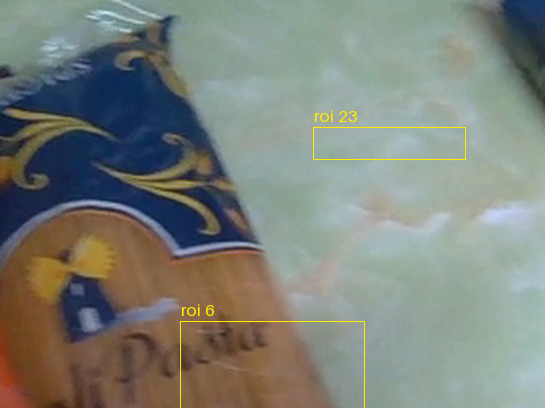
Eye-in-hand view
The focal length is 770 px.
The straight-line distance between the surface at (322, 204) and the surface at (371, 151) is 2.4 centimetres.
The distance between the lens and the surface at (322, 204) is 21.8 centimetres.
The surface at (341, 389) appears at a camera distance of 19.3 centimetres.
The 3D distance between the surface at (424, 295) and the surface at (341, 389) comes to 3.6 centimetres.
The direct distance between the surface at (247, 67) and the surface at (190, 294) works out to 9.5 centimetres.
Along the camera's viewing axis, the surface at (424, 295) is 20.7 centimetres out.
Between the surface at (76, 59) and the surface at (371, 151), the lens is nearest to the surface at (76, 59).
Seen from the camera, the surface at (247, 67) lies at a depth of 23.9 centimetres.
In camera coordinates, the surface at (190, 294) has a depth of 16.6 centimetres.
